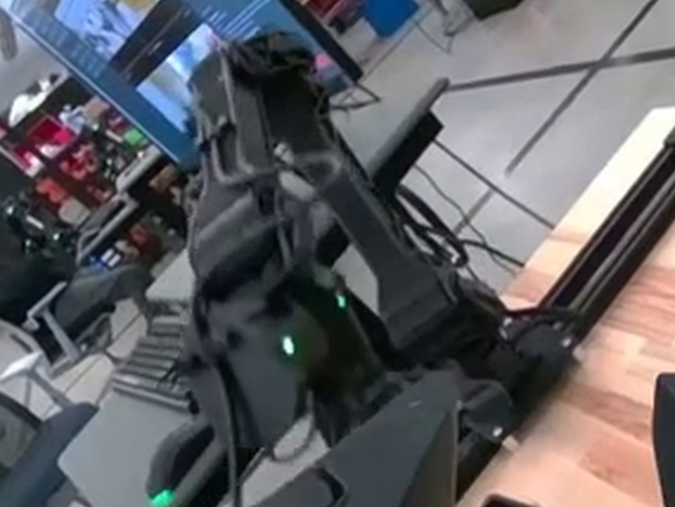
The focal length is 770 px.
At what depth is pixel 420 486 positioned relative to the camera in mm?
77

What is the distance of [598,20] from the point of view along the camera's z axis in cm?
378.9

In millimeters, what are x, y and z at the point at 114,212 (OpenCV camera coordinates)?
(-980, -185, 3729)

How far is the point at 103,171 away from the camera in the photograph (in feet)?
15.143

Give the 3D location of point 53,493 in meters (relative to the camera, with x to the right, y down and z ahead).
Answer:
(-0.961, 0.833, 2.856)

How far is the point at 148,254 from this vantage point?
12.534 feet

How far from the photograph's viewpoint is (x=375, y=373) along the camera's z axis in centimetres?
49.1

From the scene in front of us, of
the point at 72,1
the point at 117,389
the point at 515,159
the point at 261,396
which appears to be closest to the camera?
the point at 261,396

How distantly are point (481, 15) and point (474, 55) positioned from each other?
0.545m

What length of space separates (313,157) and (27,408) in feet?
10.006

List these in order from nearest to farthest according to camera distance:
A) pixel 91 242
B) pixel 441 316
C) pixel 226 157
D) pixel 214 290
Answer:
pixel 214 290, pixel 226 157, pixel 441 316, pixel 91 242

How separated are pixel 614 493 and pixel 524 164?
277.4 centimetres

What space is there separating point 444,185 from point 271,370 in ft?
10.935

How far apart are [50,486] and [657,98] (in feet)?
8.546

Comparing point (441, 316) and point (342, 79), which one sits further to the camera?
point (342, 79)

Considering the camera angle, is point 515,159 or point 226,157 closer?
point 226,157

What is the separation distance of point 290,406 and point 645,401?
334 mm

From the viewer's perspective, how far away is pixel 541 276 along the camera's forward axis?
2.782 feet

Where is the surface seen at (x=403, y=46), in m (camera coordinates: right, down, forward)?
(0.540, -1.638, 6.131)

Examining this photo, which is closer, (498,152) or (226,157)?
(226,157)

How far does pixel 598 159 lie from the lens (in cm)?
279.7

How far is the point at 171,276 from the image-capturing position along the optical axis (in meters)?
1.552

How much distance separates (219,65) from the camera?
2.053 ft
